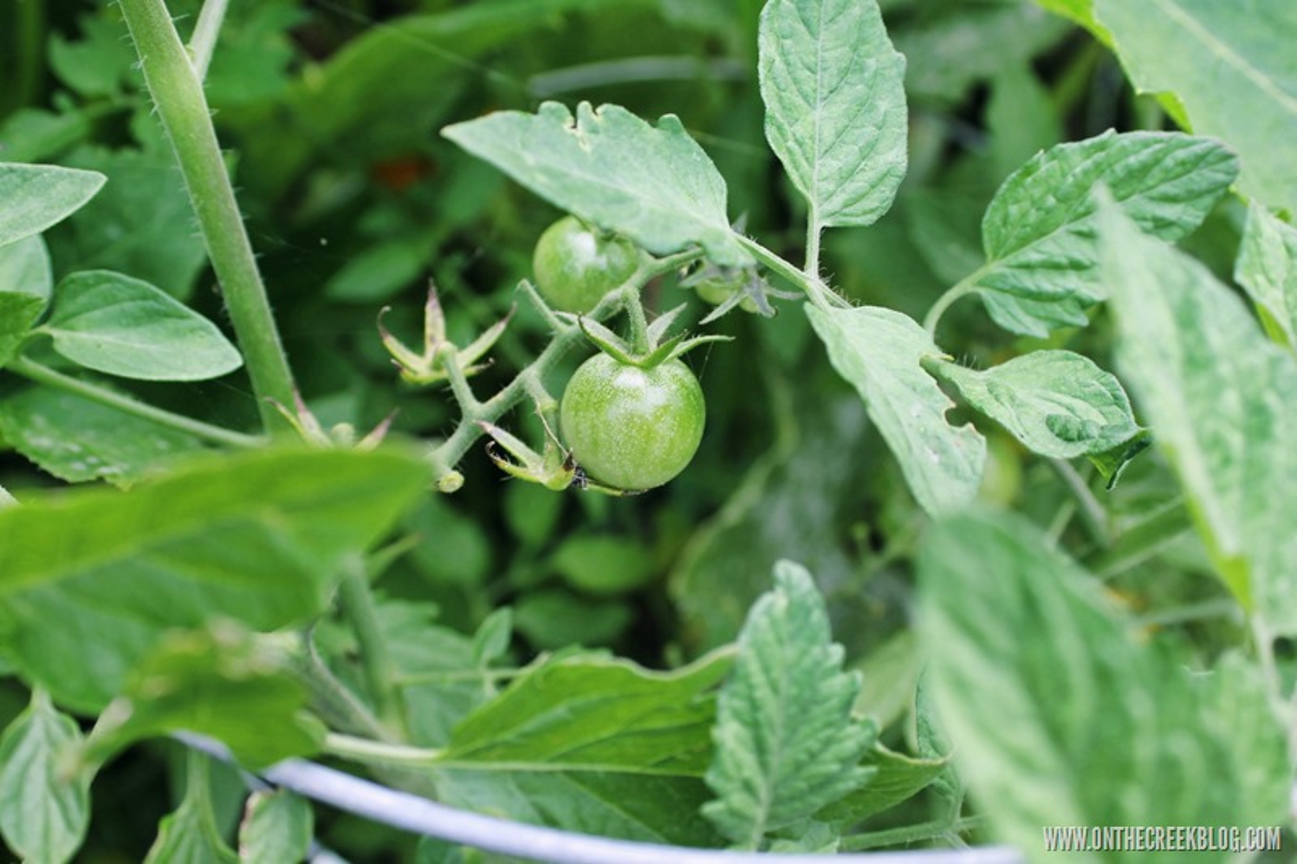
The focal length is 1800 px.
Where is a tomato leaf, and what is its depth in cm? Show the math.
Location: (613, 174)
Edges: (445, 128), (749, 258)
Apparent size = √((749 − 445)² + (258 − 128)²) = 331 px
Real size ≈ 5.1 cm
Distance = focal length × real size ÷ apparent size = 1800 × 5.1 ÷ 331 = 27.7 cm
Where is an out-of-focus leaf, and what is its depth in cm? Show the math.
Location: (783, 717)
Edges: (757, 846), (803, 568)
Apparent size = √((803 − 757)² + (846 − 568)²) = 282 px
Real size ≈ 4.5 cm
Distance = focal length × real size ÷ apparent size = 1800 × 4.5 ÷ 282 = 28.7 cm
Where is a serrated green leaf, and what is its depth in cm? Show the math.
Location: (1067, 697)
Edges: (921, 548), (1226, 856)
Apparent size = √((1226 − 921)² + (856 − 548)²) = 433 px
Real size ≈ 5.6 cm
Distance = focal length × real size ÷ apparent size = 1800 × 5.6 ÷ 433 = 23.3 cm
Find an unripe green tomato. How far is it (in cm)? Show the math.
Location: (633, 420)
Edges: (560, 417), (702, 425)
Apparent size = √((702 − 560)² + (425 − 417)²) = 142 px
Real size ≈ 2.4 cm
Distance = focal length × real size ÷ apparent size = 1800 × 2.4 ÷ 142 = 30.4 cm
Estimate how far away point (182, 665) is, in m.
0.241
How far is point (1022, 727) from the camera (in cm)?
23.2
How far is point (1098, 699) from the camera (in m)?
0.235
